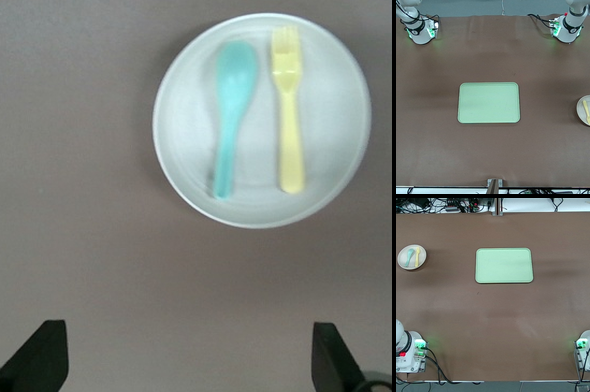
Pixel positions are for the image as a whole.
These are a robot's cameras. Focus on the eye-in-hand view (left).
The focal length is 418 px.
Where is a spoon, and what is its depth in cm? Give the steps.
Pixel: (231, 116)
Opposite edges: (232, 191), (237, 39)
Apparent size = sqrt((237 - 232)^2 + (191 - 39)^2) = 152 px
True size: about 14.1 cm
Depth = focal length * true size / apparent size = 418 * 14.1 / 152 = 38.8 cm
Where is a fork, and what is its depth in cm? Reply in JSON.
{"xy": [290, 113], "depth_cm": 38.8}
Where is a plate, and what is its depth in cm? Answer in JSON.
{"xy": [331, 90], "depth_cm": 38.5}
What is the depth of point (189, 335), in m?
0.47
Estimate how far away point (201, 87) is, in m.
0.38
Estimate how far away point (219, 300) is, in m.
0.46
